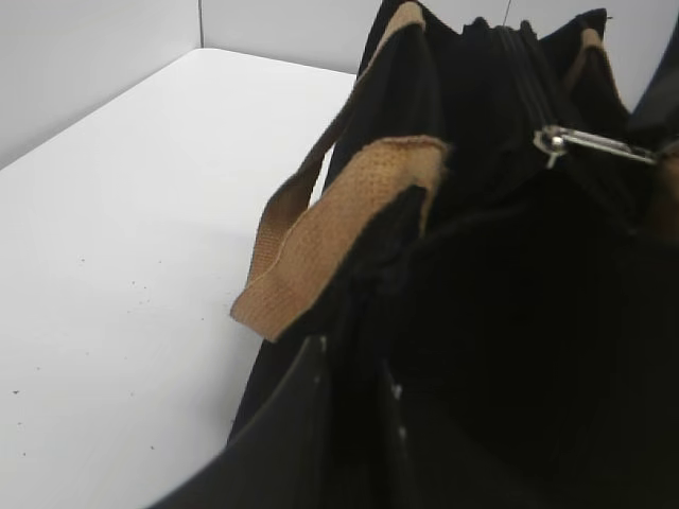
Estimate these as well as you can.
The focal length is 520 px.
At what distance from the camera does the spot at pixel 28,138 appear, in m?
0.392 metres
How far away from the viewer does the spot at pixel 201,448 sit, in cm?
20.5 centimetres
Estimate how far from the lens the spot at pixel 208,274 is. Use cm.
28.6 centimetres
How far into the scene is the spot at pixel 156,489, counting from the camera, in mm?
189 millimetres
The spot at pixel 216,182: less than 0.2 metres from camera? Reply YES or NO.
NO
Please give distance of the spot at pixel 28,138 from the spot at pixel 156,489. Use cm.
31.1 centimetres
